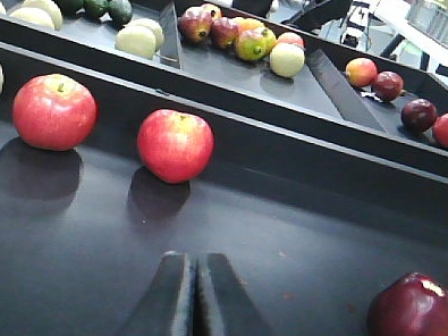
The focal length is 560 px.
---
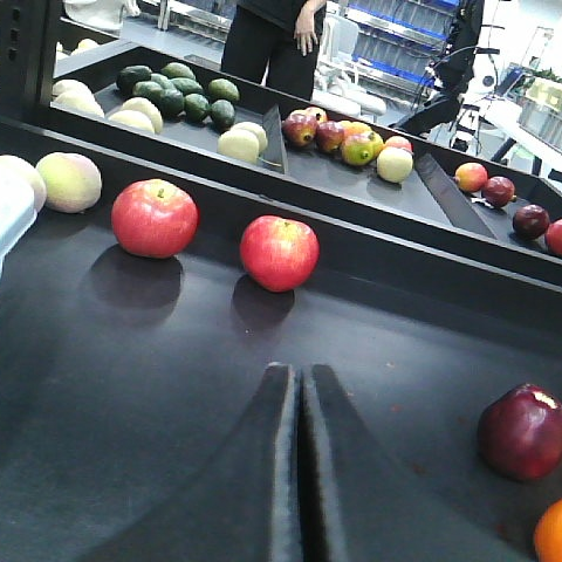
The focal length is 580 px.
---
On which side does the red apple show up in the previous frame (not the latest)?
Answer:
left
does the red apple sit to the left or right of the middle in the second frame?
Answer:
left
